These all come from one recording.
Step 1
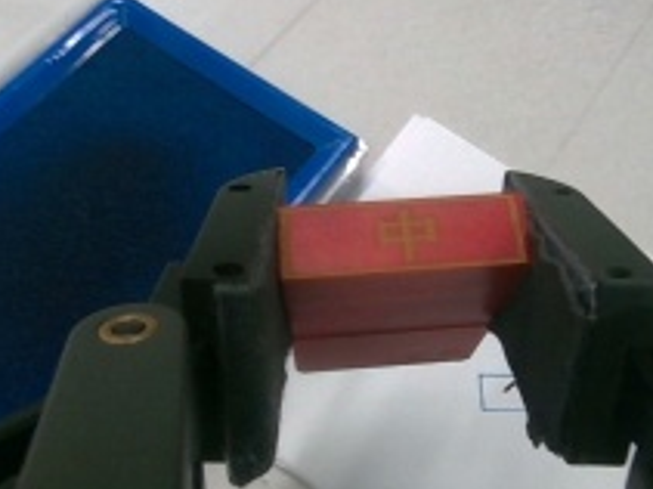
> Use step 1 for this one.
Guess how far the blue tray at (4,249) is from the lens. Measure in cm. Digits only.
16
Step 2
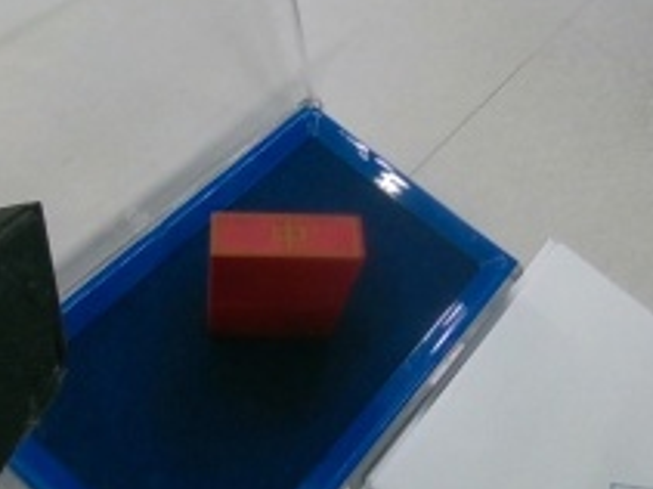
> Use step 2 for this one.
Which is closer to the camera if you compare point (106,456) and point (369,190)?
point (106,456)
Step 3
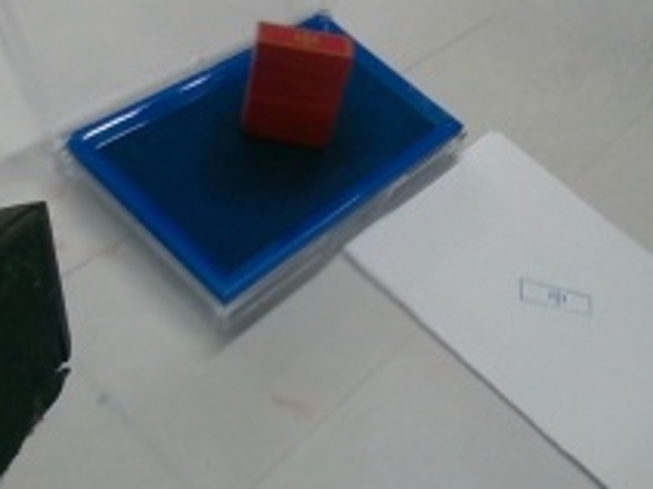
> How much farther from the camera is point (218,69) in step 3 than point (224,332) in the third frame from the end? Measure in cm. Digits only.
19
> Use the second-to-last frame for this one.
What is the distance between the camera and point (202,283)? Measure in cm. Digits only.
18
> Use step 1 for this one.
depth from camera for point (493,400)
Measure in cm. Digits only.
17
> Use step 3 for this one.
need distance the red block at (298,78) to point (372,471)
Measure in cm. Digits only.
13
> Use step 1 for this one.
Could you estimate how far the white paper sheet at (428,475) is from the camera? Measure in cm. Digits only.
16
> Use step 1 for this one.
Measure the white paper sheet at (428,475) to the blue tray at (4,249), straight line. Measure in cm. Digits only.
11
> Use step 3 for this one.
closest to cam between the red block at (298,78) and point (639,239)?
red block at (298,78)
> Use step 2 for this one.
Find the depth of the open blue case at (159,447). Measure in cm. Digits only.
16
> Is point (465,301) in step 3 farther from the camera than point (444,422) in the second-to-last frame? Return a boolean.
True
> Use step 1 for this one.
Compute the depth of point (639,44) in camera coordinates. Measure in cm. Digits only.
23
